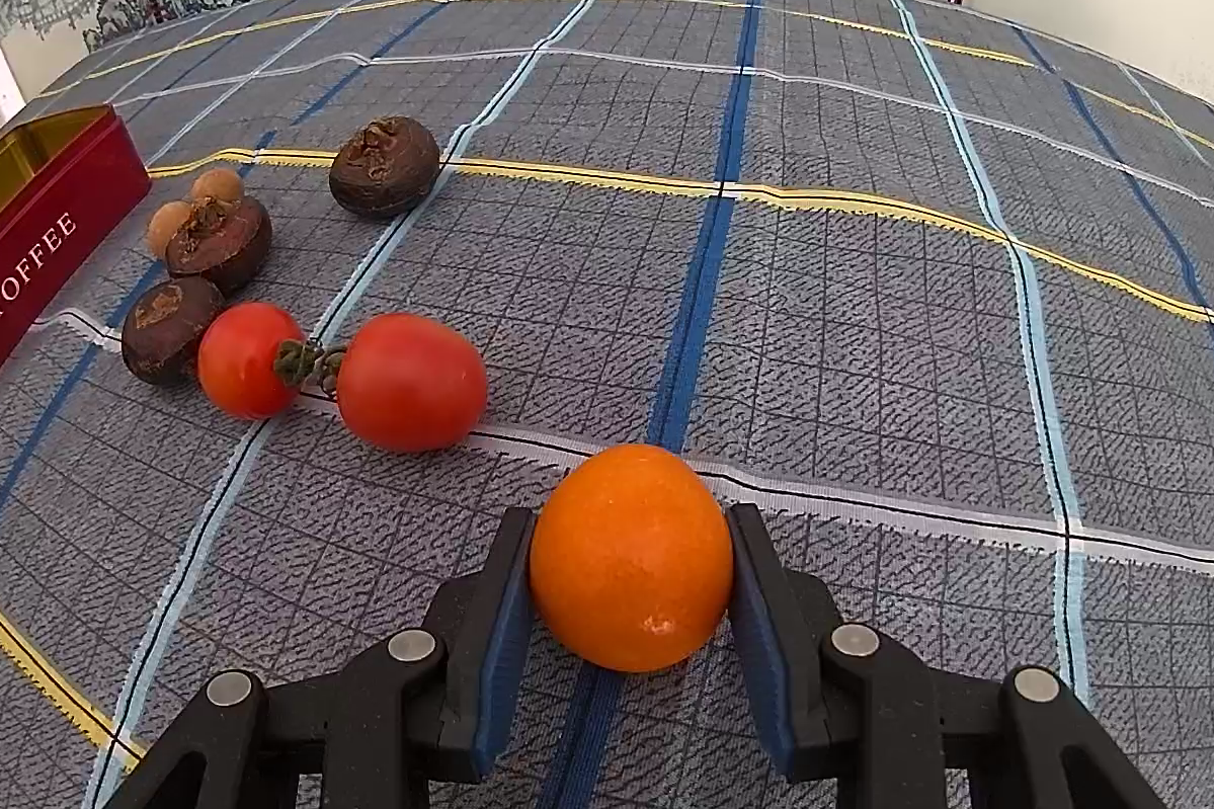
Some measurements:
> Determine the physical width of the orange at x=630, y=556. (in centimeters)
3.6cm
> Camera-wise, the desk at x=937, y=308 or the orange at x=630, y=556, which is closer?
The orange
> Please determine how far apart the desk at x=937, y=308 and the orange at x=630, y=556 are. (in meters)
0.128m
